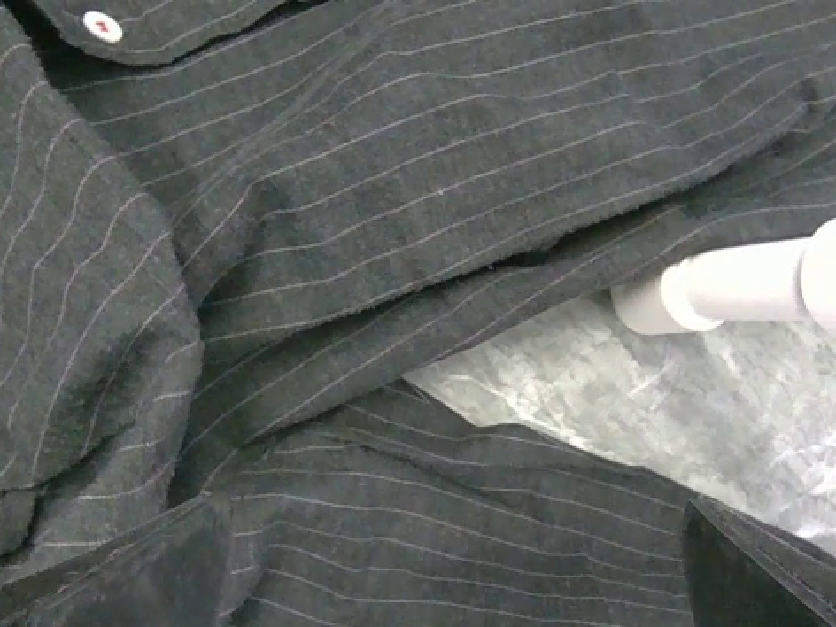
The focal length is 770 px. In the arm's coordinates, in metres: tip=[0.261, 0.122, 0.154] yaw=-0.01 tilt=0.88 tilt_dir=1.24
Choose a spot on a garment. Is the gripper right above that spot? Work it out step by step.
Garment: pixel (112, 257)
Where the gripper would land: (337, 454)
Error right in the picture: about -0.067 m
Error up in the picture: about 0.056 m
Picture right, in the arm's axes = (cos(yaw), sin(yaw)) = (cos(-0.01), sin(-0.01)) = (1.000, -0.010)
Picture up, in the arm's axes = (-sin(yaw), cos(yaw)) = (0.010, 1.000)
Move = error right * picture right + error up * picture up = -0.067 * (1.000, -0.010) + 0.056 * (0.010, 1.000) = (-0.066, 0.057) m
Target = tip + move = (0.261, 0.122) + (-0.066, 0.057) = (0.195, 0.179) m
Distance to move = sqrt((-0.066)^2 + 0.057^2) = 0.087 m
Lined up (within 0.02 m)? 0.087 >= 0.02, so no
